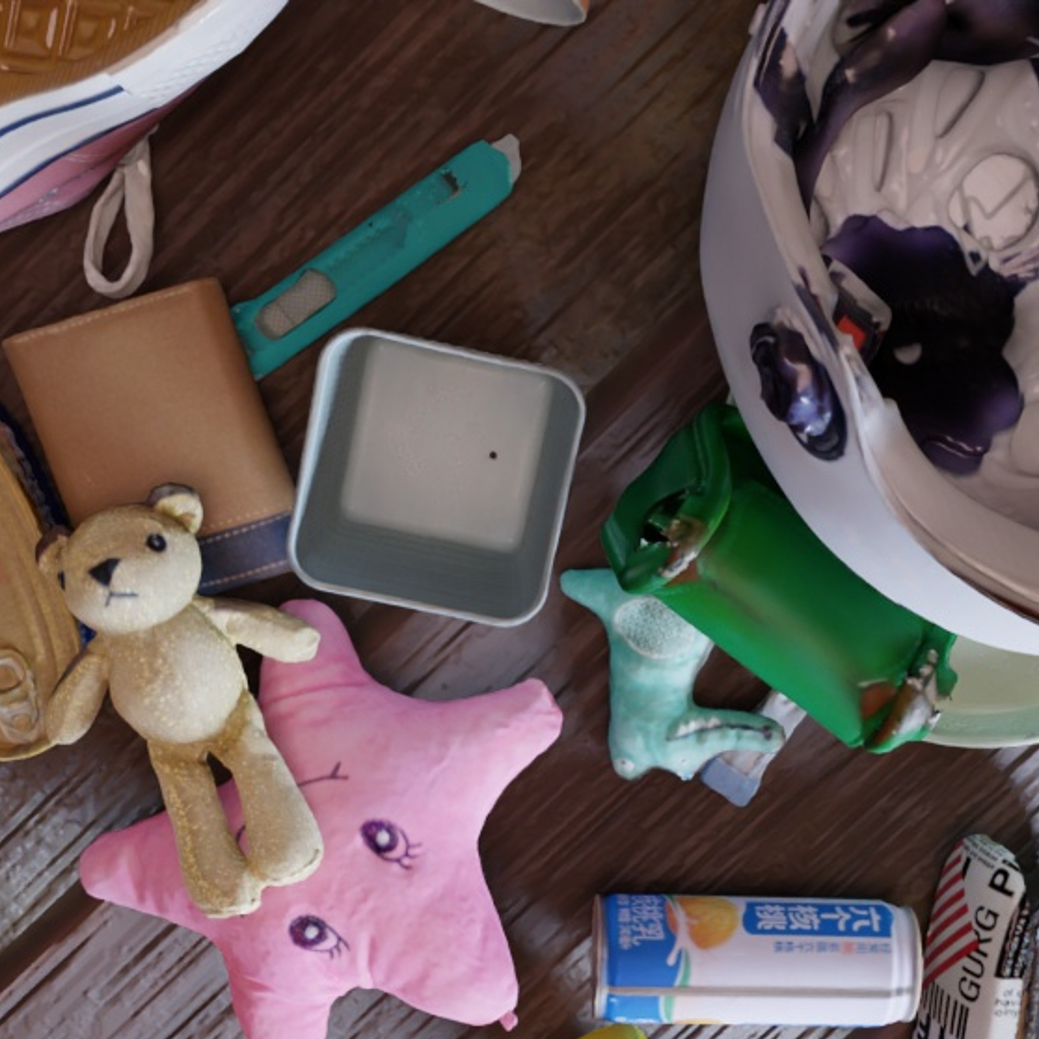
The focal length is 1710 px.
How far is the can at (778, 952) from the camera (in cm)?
71.6
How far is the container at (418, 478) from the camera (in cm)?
62.7
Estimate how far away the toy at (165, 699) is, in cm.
62.0
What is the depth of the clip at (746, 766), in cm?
71.1
